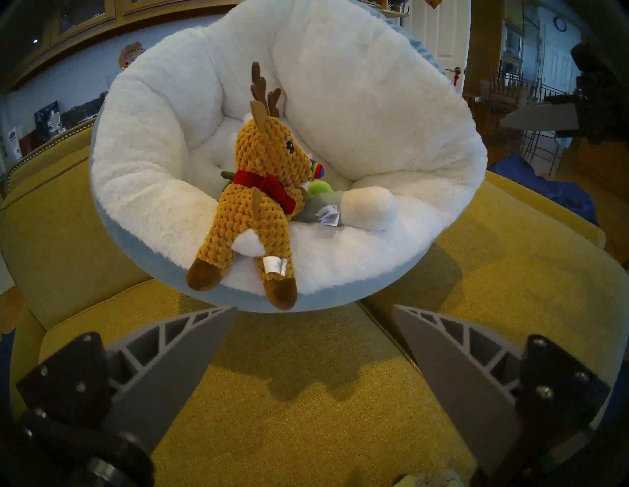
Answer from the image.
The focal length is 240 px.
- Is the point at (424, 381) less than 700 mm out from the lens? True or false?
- true
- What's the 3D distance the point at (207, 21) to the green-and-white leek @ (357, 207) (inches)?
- approximately 76.4 in
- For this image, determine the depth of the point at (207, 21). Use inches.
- approximately 50.7 in
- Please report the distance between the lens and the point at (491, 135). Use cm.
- approximately 278.5 cm
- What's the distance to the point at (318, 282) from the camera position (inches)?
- approximately 8.8 in
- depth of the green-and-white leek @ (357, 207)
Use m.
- approximately 0.249 m
